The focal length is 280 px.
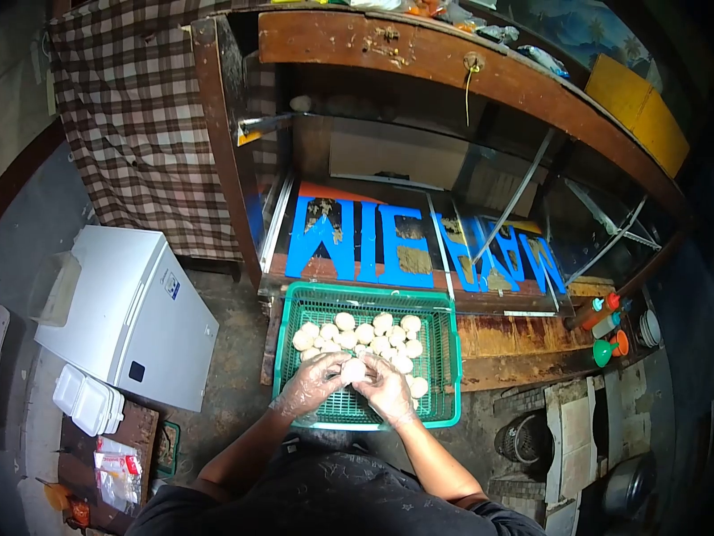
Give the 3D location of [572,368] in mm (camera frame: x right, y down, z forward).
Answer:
(736, 335, 670)

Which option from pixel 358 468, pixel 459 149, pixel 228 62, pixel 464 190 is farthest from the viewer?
pixel 464 190

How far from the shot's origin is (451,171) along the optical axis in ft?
2.537

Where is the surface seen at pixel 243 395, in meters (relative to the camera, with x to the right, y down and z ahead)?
(-0.604, 0.696, 1.286)

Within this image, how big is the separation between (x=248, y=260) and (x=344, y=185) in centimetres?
41.7

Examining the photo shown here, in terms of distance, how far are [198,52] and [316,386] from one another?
0.511 metres

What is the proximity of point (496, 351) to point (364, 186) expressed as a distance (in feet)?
2.043

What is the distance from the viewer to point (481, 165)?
732 millimetres

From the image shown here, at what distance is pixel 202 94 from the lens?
240 mm

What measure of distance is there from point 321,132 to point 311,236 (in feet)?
0.974

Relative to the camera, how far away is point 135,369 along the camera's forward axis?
626 millimetres

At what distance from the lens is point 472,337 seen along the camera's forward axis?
701 millimetres

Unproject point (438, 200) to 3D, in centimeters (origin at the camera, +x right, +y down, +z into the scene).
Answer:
(25.1, -20.5, 80.6)

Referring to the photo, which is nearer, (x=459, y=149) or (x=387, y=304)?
(x=387, y=304)

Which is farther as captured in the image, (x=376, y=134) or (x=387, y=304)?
(x=376, y=134)

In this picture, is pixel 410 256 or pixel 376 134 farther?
pixel 376 134

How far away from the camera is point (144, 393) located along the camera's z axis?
2.176 ft

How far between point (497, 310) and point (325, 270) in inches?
16.60

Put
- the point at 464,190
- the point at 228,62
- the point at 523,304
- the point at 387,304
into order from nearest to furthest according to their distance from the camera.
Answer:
the point at 228,62 → the point at 387,304 → the point at 523,304 → the point at 464,190

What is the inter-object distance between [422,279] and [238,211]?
41.5 cm

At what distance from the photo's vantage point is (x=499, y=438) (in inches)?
50.01

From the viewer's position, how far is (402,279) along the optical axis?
60.8cm

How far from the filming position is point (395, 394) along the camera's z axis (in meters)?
0.434
